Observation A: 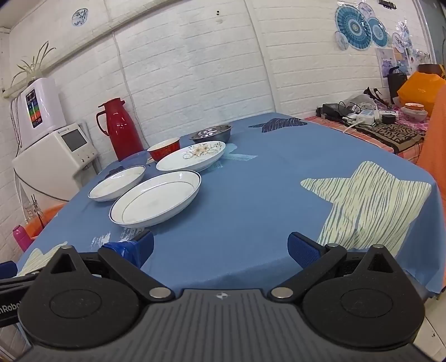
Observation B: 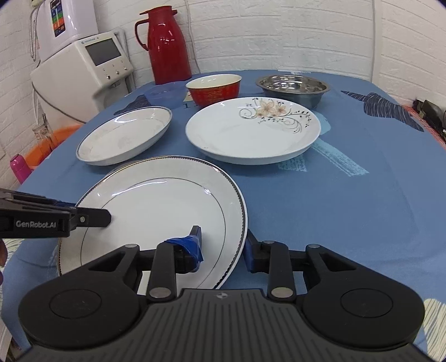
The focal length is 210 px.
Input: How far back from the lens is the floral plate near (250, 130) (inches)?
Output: 11.9 inches.
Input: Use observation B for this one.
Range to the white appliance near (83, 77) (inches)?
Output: 21.6 inches.
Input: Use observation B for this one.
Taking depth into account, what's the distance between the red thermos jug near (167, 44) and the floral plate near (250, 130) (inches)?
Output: 20.5 inches.
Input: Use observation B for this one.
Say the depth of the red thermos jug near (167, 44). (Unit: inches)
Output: 22.5 inches.
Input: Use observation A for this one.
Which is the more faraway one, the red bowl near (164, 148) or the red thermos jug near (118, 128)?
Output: The red thermos jug.
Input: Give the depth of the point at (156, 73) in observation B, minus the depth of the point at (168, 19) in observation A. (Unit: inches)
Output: -4.7 inches.
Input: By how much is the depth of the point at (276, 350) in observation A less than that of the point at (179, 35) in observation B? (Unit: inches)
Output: 21.2 inches.
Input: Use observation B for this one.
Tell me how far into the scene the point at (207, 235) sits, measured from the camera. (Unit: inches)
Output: 6.0 inches.
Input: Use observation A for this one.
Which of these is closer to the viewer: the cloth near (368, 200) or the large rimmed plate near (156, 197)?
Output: The cloth.
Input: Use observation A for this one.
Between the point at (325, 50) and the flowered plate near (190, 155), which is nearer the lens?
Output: The flowered plate near (190, 155).
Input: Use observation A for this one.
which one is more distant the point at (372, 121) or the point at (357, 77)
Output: The point at (357, 77).
